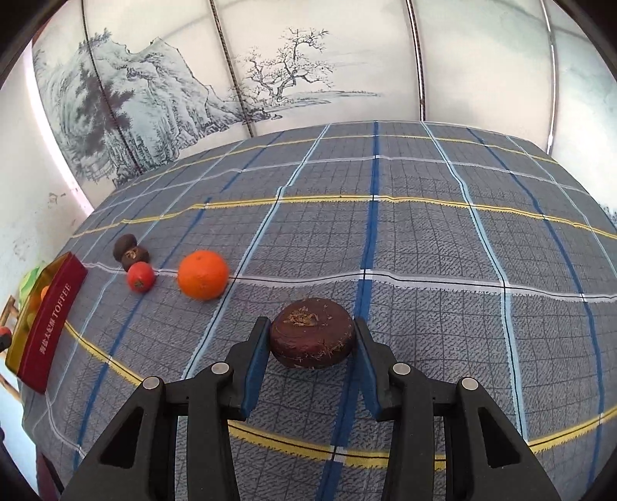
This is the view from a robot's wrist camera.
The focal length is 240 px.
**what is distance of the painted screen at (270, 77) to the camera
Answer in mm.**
approx. 492 mm

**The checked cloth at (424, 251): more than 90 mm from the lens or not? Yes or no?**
yes

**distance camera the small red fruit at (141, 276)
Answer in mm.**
approx. 188 mm

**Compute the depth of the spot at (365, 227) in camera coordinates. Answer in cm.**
approx. 20.0 cm

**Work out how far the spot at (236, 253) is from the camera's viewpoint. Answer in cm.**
approx. 21.0 cm

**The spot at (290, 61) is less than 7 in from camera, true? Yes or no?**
no

